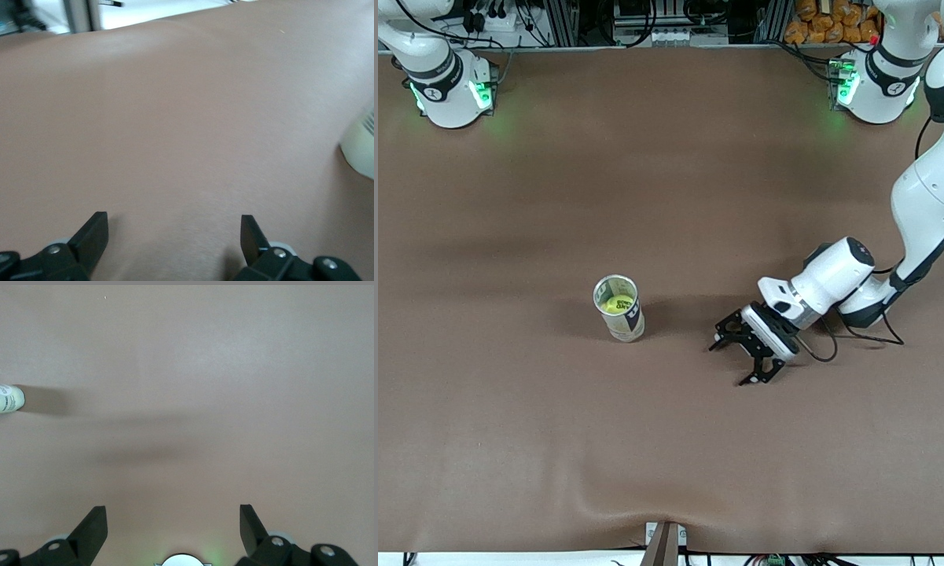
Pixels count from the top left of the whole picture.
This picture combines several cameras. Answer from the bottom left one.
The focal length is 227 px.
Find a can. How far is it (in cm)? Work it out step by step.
Position in the image: (10, 398)
Edge pixels: (12, 385), (12, 411)
Span in the image = 411 − 385 = 26 px
Physical span ≈ 6.9 cm
Depth = focal length × physical span / span in the image = 227 × 6.9 / 26 = 60.2 cm
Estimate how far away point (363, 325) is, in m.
0.562
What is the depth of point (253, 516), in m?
0.129
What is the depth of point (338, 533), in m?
0.688
